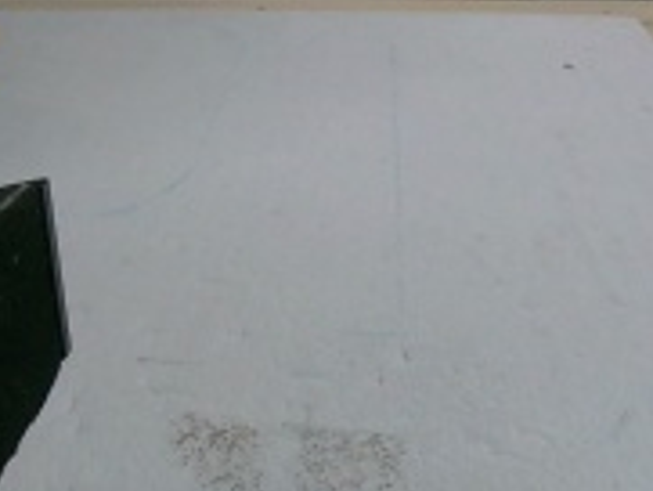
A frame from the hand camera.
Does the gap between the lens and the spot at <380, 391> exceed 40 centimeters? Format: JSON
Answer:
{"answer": false}
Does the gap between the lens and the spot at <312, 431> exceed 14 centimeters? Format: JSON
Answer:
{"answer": true}
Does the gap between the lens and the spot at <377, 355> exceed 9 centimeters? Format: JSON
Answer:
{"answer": true}
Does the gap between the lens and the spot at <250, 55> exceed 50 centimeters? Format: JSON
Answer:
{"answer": false}
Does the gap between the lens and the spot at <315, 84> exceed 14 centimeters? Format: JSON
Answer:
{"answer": true}
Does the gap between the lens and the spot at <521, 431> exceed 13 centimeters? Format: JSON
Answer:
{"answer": true}
